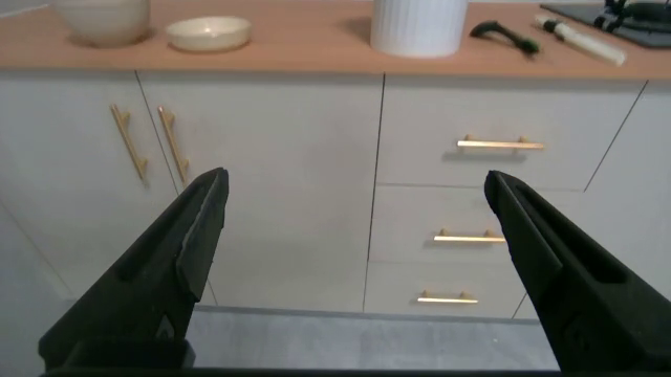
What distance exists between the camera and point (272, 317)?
0.942m

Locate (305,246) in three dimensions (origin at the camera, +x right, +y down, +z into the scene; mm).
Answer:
(-64, 125, 719)

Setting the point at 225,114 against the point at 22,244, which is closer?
the point at 225,114

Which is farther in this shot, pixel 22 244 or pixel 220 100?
pixel 22 244

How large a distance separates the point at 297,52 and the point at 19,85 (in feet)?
1.409

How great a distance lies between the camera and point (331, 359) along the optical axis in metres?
0.866

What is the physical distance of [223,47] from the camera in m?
0.498

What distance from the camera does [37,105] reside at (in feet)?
1.784

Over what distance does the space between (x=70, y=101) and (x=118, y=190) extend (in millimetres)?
185

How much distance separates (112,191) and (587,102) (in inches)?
32.45

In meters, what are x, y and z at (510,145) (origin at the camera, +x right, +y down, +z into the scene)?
(0.269, -0.064, 0.535)

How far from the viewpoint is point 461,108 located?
1.691ft

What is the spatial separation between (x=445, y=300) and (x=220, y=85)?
64.3cm

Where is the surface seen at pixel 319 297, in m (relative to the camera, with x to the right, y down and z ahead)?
(-0.041, 0.267, 0.826)

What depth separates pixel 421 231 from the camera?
2.211 feet

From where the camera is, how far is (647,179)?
0.589 metres

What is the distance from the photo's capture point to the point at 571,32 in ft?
1.851

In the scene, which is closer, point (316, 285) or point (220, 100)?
point (220, 100)

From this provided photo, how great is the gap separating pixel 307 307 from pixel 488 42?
0.685 meters

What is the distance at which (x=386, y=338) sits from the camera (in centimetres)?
89.6

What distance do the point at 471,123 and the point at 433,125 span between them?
2.24 inches
